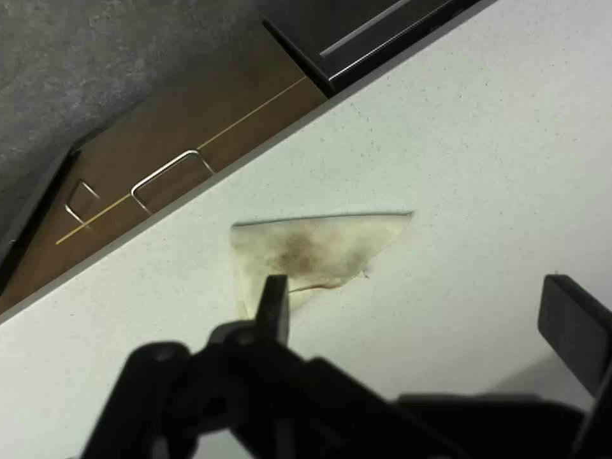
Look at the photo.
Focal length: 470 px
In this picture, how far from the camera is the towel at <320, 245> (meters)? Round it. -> It's roughly 0.54 m from the lens.
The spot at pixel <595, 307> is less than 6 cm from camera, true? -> no
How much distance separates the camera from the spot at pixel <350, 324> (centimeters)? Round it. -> I'd say 65 cm.
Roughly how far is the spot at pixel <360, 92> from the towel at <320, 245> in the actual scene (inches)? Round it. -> roughly 7 in
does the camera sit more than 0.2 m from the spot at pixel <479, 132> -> yes
